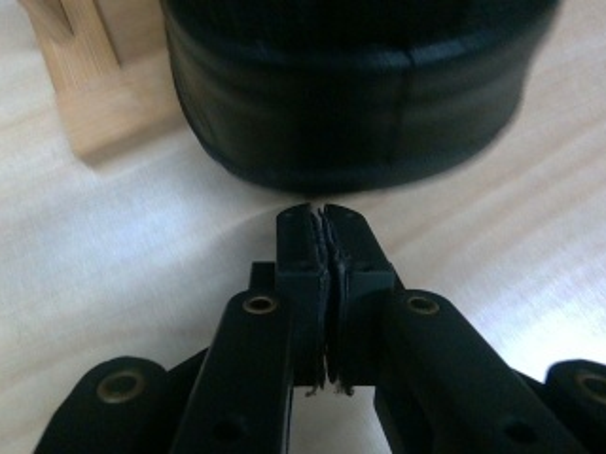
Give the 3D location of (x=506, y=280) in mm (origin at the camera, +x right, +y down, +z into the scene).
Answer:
(54, 14, 111)

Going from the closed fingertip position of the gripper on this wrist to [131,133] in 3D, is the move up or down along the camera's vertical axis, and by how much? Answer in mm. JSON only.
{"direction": "up", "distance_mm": 34}

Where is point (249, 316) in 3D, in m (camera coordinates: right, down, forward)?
(-0.009, 0.015, 0.069)

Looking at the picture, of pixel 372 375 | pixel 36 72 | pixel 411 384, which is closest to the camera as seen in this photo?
pixel 411 384

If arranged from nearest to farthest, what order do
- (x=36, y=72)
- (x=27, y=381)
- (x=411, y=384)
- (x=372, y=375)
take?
(x=411, y=384), (x=372, y=375), (x=27, y=381), (x=36, y=72)

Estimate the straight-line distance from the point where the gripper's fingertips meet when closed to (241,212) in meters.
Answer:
0.024

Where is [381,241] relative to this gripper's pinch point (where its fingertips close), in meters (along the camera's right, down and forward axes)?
(0.019, -0.004, 0.000)

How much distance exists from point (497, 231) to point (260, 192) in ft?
0.216

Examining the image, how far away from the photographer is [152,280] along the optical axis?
11.2cm

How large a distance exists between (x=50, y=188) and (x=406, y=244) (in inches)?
4.13

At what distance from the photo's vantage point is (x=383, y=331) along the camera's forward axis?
73 millimetres

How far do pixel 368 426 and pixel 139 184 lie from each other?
0.091 meters

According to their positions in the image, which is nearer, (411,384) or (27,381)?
(411,384)

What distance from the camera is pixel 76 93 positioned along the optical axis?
0.115 meters

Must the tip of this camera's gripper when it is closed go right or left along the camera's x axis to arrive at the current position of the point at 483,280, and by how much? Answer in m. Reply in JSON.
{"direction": "right", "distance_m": 0.045}

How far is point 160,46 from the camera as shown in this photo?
0.396 feet

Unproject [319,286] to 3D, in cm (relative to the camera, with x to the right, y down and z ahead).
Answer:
(0.3, 1.1, 7.7)

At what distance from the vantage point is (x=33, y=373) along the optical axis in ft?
0.347

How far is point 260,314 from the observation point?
0.070 m

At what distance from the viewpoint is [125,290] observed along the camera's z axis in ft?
0.364

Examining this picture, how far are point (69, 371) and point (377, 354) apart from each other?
0.270 ft

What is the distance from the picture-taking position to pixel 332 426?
0.336 feet

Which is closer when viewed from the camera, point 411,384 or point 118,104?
point 411,384

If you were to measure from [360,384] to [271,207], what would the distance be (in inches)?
2.14

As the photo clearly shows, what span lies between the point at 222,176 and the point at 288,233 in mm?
40

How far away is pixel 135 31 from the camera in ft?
0.402
